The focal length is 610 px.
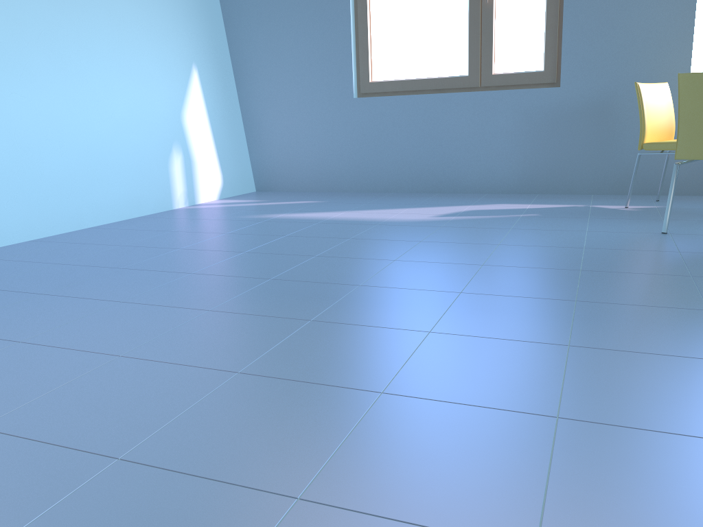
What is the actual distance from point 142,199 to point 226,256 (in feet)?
5.11

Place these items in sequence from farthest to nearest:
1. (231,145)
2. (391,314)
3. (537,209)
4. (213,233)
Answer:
1. (231,145)
2. (537,209)
3. (213,233)
4. (391,314)

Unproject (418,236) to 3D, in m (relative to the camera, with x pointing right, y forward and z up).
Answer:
(0.32, 2.93, 0.13)

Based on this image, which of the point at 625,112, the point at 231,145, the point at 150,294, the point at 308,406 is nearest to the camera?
the point at 308,406

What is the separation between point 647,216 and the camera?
10.6ft

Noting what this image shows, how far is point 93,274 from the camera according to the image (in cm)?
243

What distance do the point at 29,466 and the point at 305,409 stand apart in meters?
0.50

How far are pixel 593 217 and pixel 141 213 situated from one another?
2.74m

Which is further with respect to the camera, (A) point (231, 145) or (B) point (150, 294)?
(A) point (231, 145)

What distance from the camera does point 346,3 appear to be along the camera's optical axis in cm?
444

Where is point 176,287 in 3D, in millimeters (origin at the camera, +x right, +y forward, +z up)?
(-628, 2180, -87)

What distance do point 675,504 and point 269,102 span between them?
14.6 ft

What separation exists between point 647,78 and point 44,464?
13.0 feet

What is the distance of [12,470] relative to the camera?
1.05 meters

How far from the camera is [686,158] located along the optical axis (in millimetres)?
2674

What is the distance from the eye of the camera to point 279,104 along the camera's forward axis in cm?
483

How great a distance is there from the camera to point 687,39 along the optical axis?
3707mm

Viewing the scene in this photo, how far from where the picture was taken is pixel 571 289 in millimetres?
1966

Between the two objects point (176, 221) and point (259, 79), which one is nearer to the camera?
point (176, 221)

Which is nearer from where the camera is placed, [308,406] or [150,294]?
[308,406]

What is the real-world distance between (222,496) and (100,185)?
308 centimetres

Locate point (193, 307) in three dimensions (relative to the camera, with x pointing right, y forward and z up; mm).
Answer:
(-505, 1943, -139)

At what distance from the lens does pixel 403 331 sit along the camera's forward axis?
5.41 ft
